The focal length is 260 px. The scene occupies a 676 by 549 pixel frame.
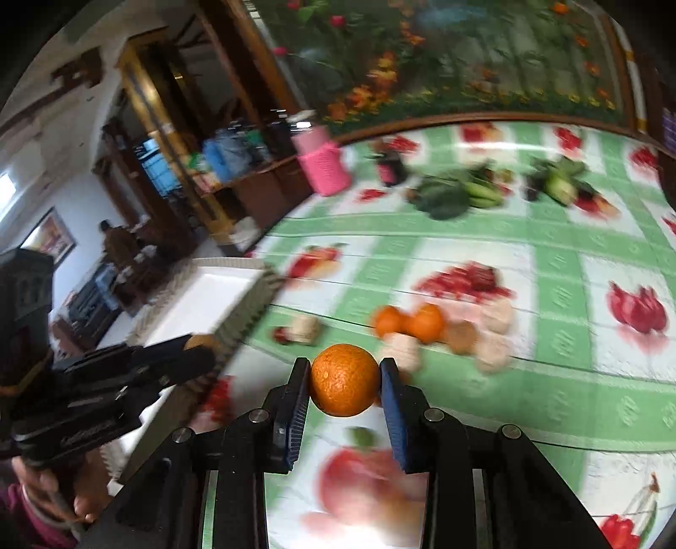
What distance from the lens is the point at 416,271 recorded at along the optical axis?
0.266 m

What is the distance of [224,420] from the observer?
21.8cm

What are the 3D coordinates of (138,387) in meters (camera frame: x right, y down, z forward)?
(-0.102, 0.044, 0.097)

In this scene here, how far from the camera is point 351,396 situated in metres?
0.104

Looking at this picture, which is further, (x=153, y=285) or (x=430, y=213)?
(x=153, y=285)

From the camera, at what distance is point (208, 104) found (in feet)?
5.049

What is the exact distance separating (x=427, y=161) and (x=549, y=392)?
49.5 centimetres

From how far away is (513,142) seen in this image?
1.163 ft

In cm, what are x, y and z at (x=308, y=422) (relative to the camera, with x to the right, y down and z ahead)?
(-2.5, 9.6, 19.0)

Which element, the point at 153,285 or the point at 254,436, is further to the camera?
the point at 153,285

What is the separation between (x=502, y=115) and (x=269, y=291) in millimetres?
1192

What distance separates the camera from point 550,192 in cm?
25.4

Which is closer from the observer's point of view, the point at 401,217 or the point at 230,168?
the point at 401,217

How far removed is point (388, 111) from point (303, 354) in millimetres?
1286

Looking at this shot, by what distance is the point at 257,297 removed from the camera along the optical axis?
29.8cm

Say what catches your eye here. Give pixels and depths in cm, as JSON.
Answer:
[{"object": "orange", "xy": [344, 380], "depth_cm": 10.5}]

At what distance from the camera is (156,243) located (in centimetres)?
319.6

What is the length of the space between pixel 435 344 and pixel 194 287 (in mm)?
409
